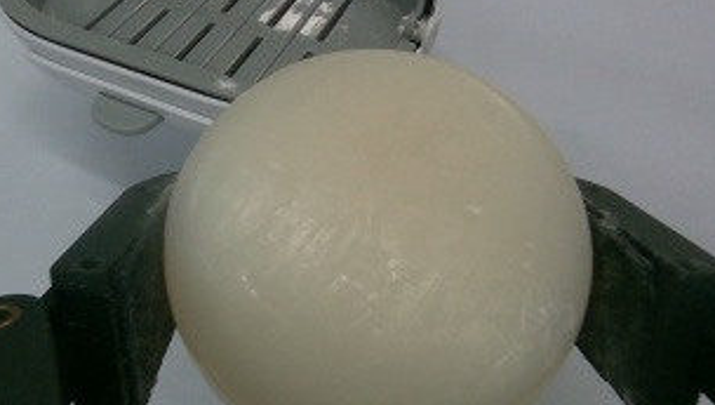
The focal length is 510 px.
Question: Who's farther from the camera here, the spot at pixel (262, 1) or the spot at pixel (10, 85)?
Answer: The spot at pixel (10, 85).

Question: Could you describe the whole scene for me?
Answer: A large, pale, rounded object with shiny streaks on its surface fills the middle of the view, with dark gripper jaws on either side. Behind it, at the upper left, is a grey slotted tray with a white outer edge and some whitish patches on it. Everything is set against a plain, pale bluish-grey surface.

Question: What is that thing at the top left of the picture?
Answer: A grey slotted tray with a white rim

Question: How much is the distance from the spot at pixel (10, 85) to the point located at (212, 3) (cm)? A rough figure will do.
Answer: About 10 cm.

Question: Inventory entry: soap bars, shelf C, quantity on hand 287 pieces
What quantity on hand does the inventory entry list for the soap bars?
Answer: 287 pieces

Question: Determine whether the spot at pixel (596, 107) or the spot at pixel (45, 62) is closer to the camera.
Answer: The spot at pixel (45, 62).

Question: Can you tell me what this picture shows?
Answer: A smooth, rounded, cream-coloured object sits between two dark gripper jaws, with a grey and white slotted tray behind it on a pale surface.

